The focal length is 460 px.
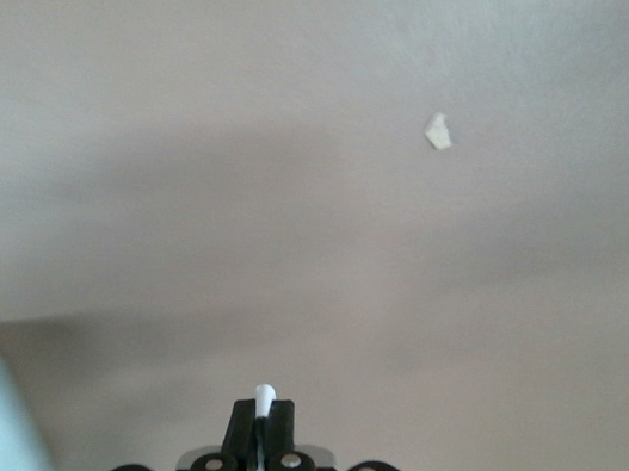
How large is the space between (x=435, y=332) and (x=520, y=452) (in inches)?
4.66

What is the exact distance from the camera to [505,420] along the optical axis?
1.028ft

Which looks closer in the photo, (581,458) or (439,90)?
(439,90)

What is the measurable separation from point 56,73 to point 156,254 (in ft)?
0.36

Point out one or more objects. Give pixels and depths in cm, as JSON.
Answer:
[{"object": "small pale scrap", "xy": [437, 130], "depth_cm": 25.6}]

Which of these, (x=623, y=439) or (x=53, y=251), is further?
(x=623, y=439)

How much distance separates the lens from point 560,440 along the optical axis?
1.049ft

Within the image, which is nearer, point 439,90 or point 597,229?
point 439,90

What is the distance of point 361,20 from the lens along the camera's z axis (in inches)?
9.38

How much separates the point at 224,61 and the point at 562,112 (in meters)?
0.18

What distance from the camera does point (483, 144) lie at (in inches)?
10.22

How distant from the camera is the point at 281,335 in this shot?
0.29 metres

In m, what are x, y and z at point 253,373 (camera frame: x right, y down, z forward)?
(-0.040, 0.090, 0.296)

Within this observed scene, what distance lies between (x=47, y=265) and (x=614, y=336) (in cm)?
35.5

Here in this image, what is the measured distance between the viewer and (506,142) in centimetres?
25.9

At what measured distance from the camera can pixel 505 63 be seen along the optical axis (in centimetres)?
24.7

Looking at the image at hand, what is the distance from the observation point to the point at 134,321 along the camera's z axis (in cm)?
28.2

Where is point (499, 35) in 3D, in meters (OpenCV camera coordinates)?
(0.094, -0.102, 0.243)
